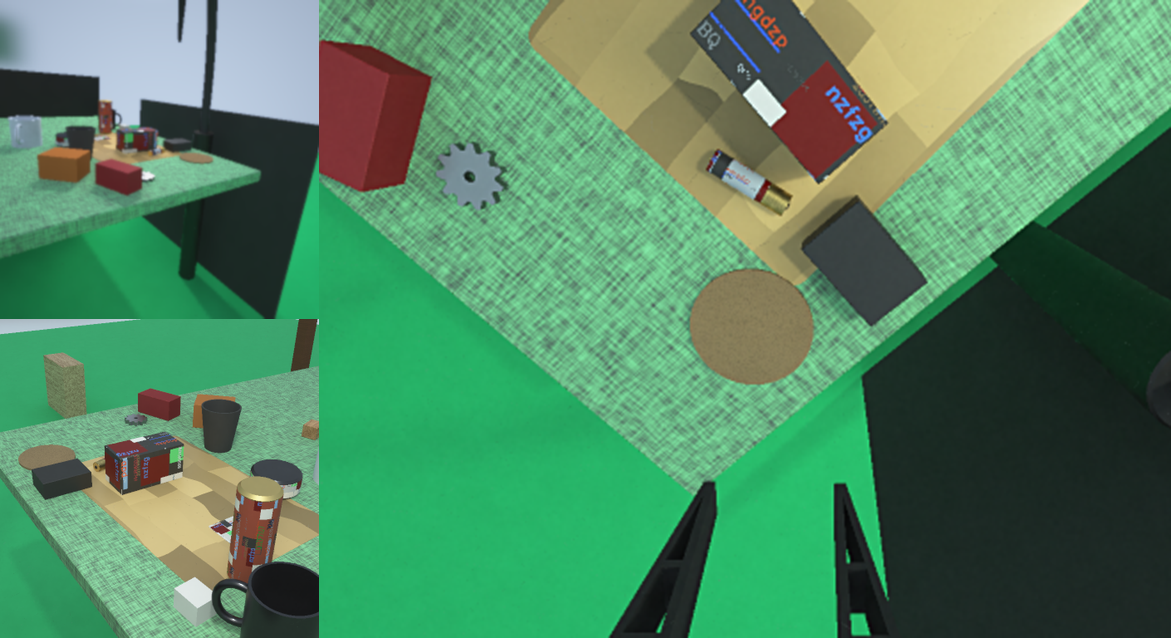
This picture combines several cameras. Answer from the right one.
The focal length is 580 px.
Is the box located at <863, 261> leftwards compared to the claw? no
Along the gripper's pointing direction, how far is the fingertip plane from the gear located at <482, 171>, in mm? The gear located at <482, 171> is 324mm ahead.
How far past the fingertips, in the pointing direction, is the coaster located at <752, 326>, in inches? Around 12.9in forward.
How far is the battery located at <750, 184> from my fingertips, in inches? 12.5in away.
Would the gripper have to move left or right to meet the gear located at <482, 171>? Easy: left.
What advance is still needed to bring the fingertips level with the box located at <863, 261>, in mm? Approximately 298mm.
